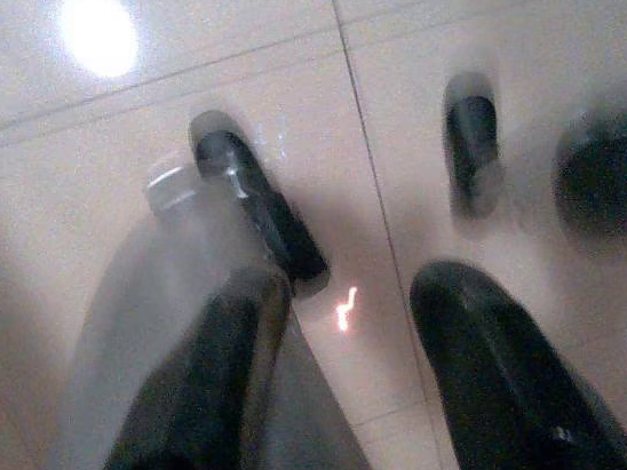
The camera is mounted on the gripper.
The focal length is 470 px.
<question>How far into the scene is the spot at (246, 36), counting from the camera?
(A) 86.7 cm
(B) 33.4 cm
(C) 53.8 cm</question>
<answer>(C)</answer>
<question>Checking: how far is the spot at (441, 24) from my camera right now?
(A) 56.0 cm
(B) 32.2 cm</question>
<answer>(A)</answer>
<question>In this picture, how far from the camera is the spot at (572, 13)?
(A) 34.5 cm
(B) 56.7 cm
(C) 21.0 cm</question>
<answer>(B)</answer>
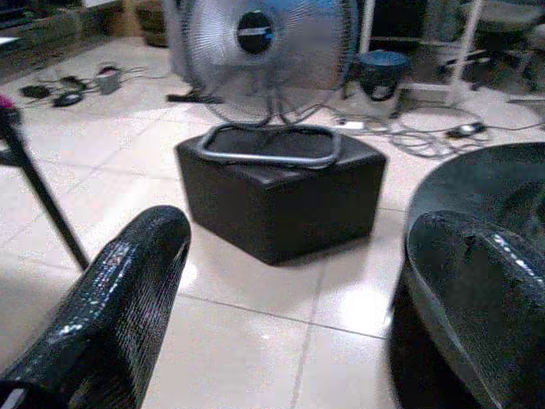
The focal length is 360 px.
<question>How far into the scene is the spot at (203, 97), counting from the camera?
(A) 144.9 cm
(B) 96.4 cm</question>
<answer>(B)</answer>
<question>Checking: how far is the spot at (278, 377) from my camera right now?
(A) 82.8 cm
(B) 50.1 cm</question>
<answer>(A)</answer>
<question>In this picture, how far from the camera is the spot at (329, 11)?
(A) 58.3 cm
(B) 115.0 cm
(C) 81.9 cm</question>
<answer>(C)</answer>
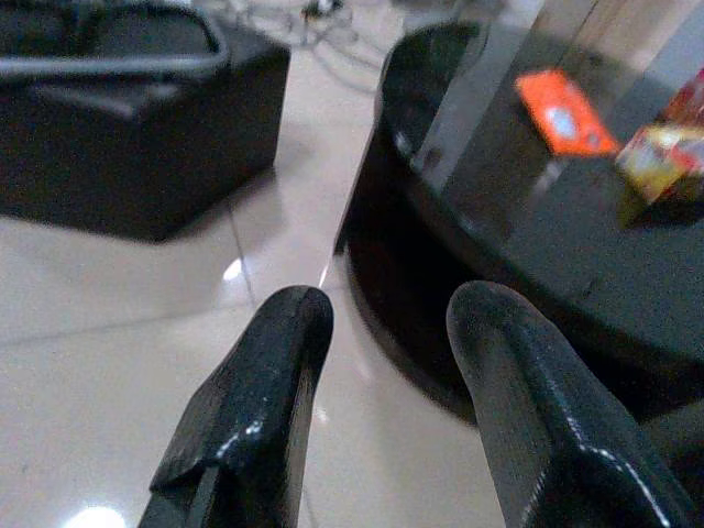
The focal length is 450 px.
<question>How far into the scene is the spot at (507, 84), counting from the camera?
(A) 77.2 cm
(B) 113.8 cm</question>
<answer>(A)</answer>
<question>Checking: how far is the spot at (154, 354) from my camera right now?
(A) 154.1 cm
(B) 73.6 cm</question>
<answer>(B)</answer>
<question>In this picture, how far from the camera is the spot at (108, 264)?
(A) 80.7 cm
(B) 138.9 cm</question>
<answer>(A)</answer>
